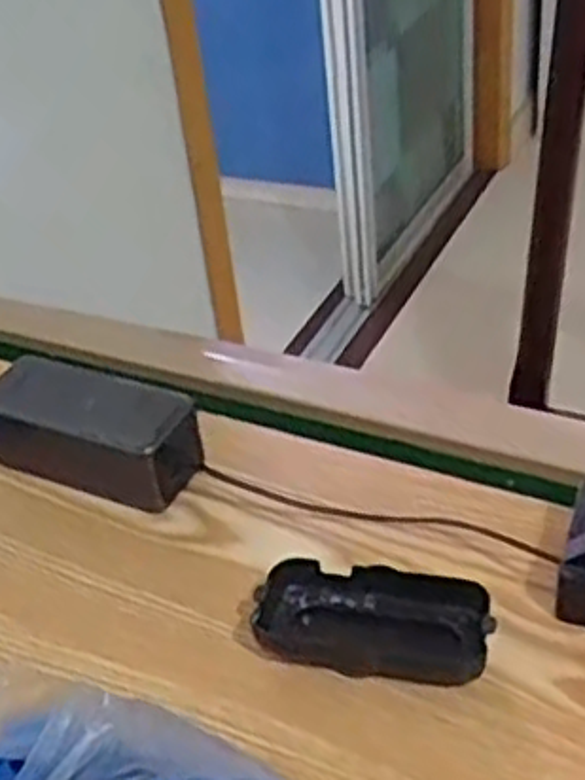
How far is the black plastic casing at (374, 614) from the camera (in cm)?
52.3
